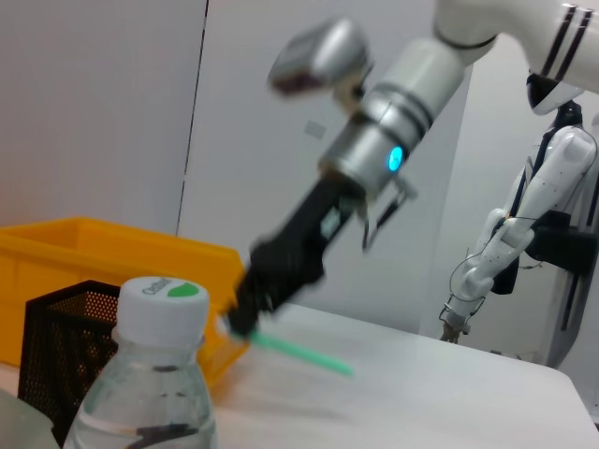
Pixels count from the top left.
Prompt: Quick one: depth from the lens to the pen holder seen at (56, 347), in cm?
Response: 36 cm.

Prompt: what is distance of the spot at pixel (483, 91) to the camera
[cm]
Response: 223 cm.

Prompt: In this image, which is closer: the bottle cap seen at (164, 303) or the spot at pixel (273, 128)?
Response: The bottle cap seen at (164, 303).

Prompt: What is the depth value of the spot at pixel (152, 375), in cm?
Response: 20 cm.

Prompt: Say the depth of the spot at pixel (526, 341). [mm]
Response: 2083 mm.

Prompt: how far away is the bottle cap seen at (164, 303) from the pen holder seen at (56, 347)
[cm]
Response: 21 cm.

